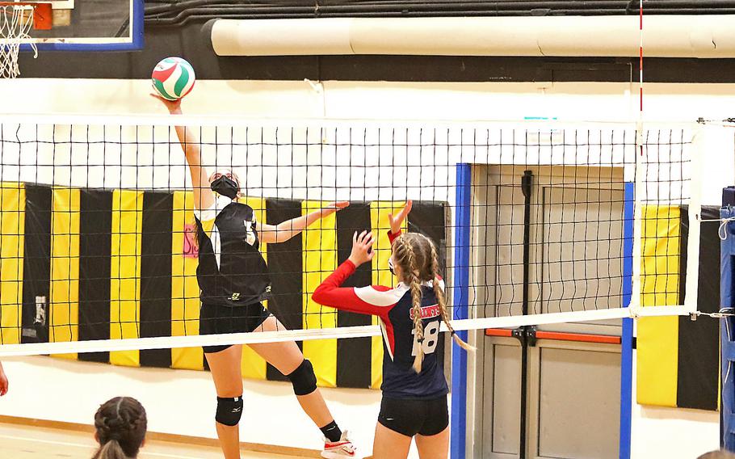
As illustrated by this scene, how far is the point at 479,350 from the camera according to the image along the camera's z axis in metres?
13.8

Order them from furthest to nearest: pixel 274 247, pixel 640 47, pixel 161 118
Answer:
pixel 274 247
pixel 640 47
pixel 161 118

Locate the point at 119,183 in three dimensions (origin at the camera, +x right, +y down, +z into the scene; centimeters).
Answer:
(-174, -32, 1357)

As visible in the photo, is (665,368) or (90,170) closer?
(665,368)

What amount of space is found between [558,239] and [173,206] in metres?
2.91

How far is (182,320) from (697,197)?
454 cm

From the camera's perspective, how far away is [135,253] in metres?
14.5

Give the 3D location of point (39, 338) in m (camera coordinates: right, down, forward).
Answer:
(-2.51, 0.84, 14.81)

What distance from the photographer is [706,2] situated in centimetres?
1184

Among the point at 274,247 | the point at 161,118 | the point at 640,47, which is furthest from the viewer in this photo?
the point at 274,247

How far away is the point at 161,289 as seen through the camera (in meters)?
14.5

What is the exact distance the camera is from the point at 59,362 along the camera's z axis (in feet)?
50.5

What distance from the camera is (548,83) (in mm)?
12711

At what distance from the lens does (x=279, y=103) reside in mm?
13859

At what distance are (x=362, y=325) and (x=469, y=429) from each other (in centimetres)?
106

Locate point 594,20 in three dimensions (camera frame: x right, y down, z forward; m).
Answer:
(1.41, -1.30, 12.00)

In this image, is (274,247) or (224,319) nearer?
(224,319)

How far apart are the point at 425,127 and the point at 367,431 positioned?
4.20 meters

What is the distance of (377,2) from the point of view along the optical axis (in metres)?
13.2

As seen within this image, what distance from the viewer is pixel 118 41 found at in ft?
40.0

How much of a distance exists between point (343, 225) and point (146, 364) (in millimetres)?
2178

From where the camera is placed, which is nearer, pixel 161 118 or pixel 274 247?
pixel 161 118

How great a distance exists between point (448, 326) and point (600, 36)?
365cm
